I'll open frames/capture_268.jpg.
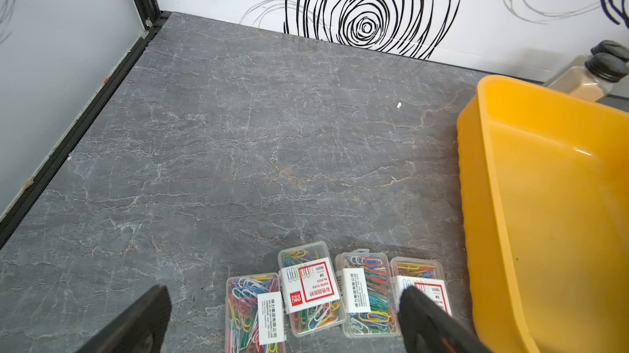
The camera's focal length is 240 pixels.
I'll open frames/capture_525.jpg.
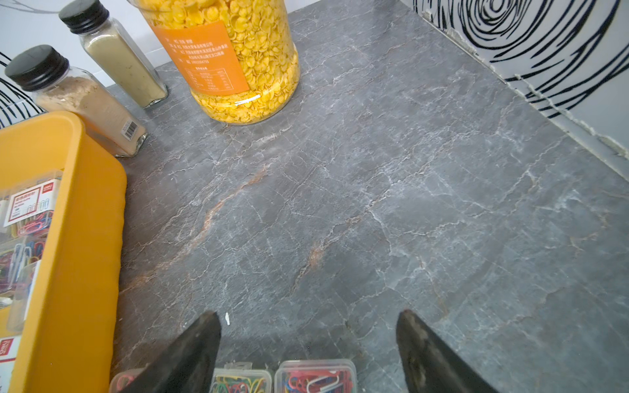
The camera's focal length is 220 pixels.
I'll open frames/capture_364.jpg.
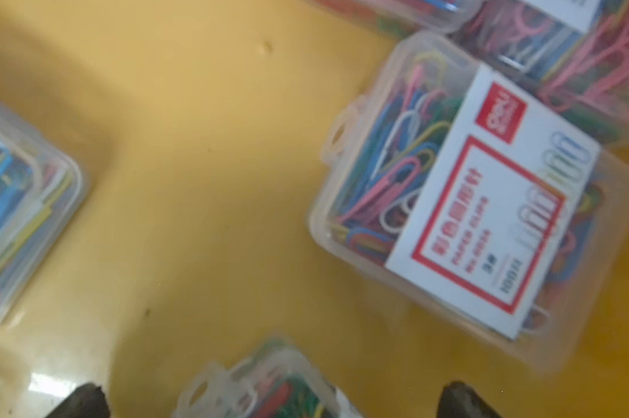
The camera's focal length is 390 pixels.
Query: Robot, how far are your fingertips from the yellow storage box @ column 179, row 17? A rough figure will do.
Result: 4 inches
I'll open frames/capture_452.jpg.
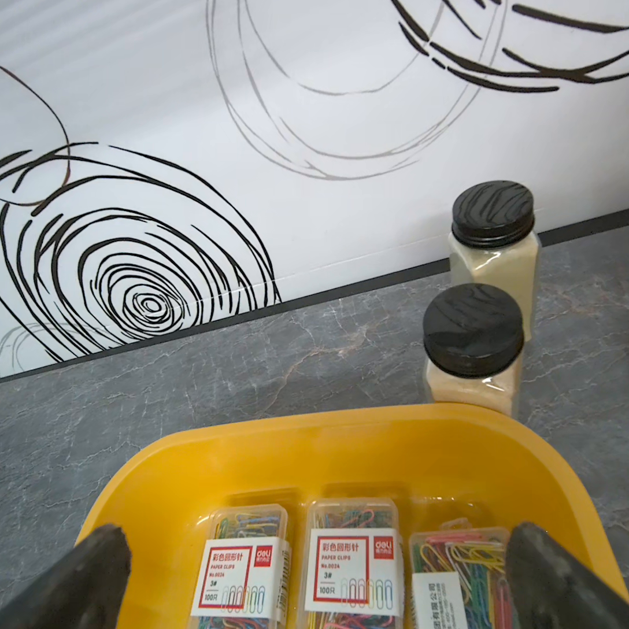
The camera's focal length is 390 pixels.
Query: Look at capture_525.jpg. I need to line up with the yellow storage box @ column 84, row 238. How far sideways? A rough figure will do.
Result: 7 inches to the left
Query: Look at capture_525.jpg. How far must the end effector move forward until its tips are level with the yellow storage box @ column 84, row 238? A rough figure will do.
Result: 3 inches
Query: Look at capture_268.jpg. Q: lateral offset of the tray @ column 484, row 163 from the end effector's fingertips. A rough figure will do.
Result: 9 inches to the right
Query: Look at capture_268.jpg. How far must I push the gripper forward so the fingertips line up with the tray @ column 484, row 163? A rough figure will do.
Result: 7 inches
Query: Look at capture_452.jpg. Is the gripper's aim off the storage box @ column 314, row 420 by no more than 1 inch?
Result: No
